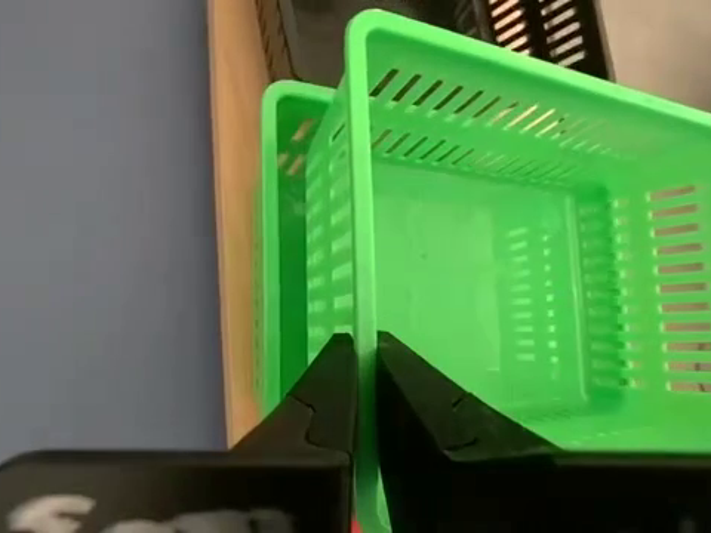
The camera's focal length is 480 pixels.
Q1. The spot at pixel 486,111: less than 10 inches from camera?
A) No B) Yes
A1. B

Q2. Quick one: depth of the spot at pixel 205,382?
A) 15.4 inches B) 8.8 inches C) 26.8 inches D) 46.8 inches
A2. B

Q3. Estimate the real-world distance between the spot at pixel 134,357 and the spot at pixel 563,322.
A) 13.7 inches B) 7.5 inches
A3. B

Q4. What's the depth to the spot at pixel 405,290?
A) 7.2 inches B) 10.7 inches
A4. A

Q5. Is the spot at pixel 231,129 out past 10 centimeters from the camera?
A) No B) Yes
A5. B

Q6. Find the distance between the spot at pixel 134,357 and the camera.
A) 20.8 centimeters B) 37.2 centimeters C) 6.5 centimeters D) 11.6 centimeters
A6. A

